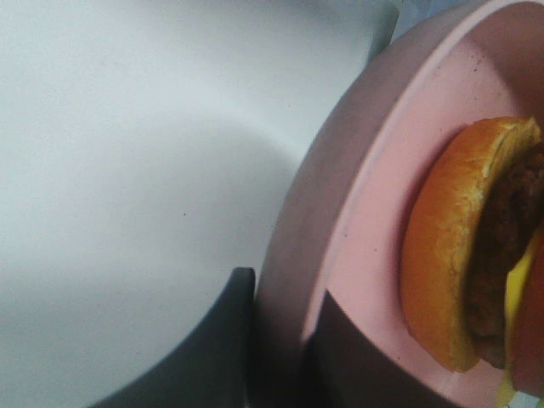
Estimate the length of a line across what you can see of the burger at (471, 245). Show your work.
Actual span: about 8.3 cm
Endpoints: (471, 125), (471, 367)
Span in pixels = 367 - 125 = 242 px
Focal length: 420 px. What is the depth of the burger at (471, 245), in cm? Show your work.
Distance from the camera = focal length * actual span / span in pixels = 420 * 8.3 / 242 = 14.4 cm
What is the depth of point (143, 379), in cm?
6.6
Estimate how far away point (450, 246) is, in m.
0.14
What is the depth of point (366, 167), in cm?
8.0
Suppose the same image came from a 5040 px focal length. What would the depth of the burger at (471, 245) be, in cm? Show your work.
Distance from the camera = focal length * actual span / span in pixels = 5040 * 8.3 / 242 = 172.9 cm
